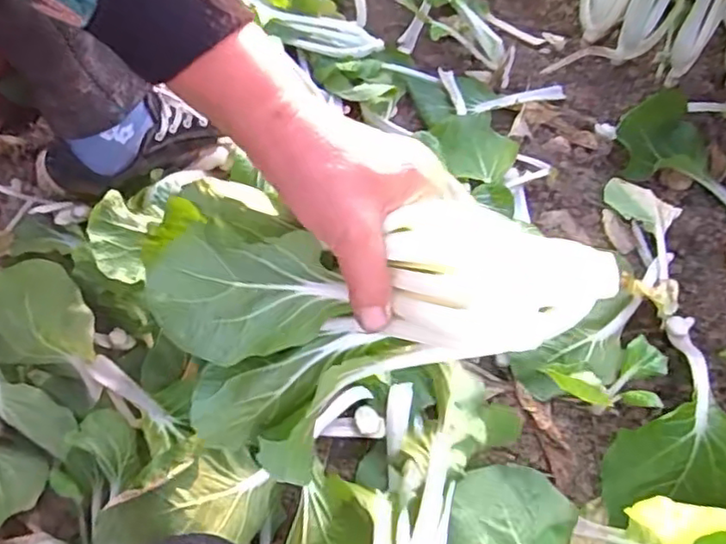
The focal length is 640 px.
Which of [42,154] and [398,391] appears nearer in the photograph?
[398,391]

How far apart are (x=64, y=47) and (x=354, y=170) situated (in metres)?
0.34

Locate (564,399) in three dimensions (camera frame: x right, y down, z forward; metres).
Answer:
(0.183, 0.116, 0.578)

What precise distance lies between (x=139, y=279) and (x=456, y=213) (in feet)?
0.95

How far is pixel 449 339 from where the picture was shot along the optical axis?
300mm

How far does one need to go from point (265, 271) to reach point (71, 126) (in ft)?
1.07

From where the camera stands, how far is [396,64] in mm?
741

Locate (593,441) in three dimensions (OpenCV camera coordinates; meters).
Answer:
(0.205, 0.151, 0.566)

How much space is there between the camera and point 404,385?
1.833 ft

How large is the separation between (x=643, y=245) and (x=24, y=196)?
0.63 meters

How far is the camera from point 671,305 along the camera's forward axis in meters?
0.57

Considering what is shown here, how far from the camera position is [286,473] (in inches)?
15.62

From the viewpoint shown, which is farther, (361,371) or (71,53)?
(71,53)

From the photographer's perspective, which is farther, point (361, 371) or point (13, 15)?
point (13, 15)

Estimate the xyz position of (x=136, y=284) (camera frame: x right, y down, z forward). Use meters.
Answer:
(-0.175, 0.010, 0.491)

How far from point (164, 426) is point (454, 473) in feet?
0.74

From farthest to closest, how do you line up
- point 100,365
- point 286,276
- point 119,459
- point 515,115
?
point 515,115
point 100,365
point 119,459
point 286,276

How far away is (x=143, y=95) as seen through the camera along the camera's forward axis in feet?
1.89

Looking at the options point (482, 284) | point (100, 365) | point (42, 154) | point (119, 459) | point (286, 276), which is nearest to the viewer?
point (482, 284)

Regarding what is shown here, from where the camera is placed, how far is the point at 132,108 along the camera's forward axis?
57.7 centimetres

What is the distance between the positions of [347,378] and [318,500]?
0.506ft

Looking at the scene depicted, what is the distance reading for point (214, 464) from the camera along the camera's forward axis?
491mm

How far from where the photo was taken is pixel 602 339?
589 mm
